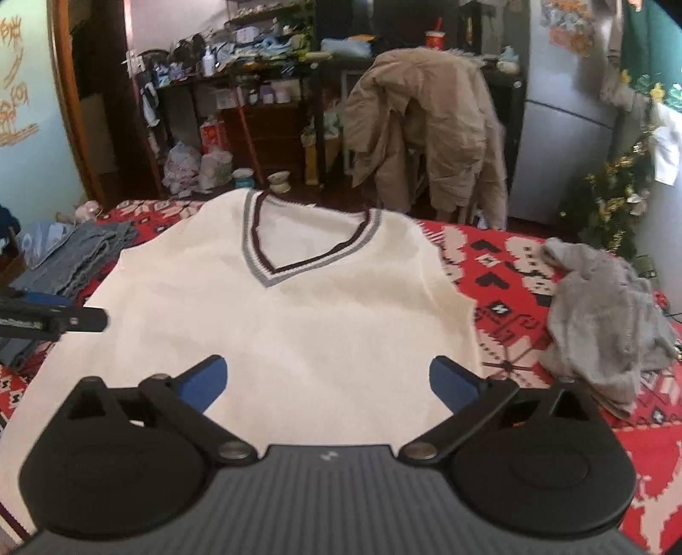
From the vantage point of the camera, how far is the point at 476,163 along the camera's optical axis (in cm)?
83.3

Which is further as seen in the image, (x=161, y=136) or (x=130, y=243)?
(x=161, y=136)

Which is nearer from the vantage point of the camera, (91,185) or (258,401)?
(258,401)

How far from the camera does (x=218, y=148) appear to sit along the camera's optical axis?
175.4 centimetres

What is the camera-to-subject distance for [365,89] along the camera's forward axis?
85.8 cm

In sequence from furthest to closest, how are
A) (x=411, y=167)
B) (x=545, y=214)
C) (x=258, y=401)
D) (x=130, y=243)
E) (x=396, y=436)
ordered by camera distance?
(x=545, y=214) → (x=411, y=167) → (x=130, y=243) → (x=258, y=401) → (x=396, y=436)

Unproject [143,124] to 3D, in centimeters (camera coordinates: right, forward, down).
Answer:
(-118.0, 157.3, -99.3)

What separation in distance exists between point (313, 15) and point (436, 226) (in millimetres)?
1445

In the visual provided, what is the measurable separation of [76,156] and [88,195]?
0.25 metres

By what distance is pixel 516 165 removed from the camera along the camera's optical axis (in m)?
1.18

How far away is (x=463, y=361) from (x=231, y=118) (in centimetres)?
179.8

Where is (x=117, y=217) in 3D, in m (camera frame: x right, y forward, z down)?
(-0.415, 0.509, -0.125)

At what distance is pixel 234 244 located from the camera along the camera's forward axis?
0.40m

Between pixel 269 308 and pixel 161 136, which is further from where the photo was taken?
pixel 161 136

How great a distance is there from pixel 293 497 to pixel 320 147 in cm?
158.7

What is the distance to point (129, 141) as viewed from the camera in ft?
5.70

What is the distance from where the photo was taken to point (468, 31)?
120.4 centimetres

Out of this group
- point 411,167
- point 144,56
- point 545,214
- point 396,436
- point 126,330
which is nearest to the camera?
point 396,436

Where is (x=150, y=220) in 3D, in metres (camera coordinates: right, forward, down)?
(-0.316, 0.486, -0.108)

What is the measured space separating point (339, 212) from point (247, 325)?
22.9 centimetres

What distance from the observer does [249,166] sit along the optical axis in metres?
1.72

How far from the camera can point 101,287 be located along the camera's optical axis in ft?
1.09

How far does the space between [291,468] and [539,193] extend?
1.59 metres
